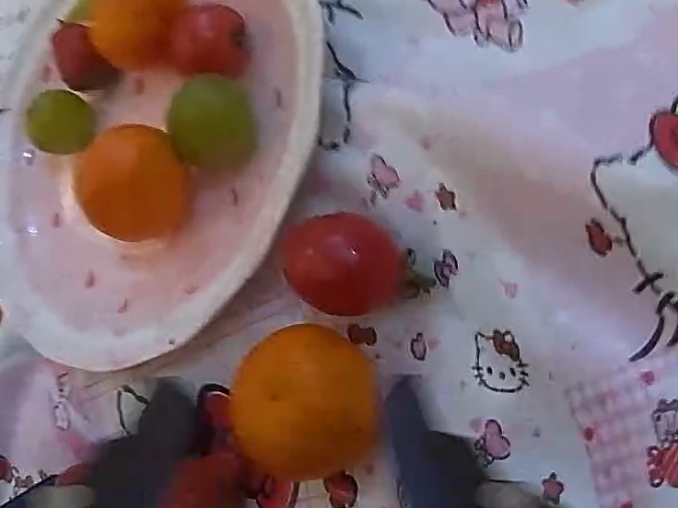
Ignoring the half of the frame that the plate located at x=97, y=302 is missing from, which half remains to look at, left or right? left
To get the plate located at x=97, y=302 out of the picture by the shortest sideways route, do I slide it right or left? left
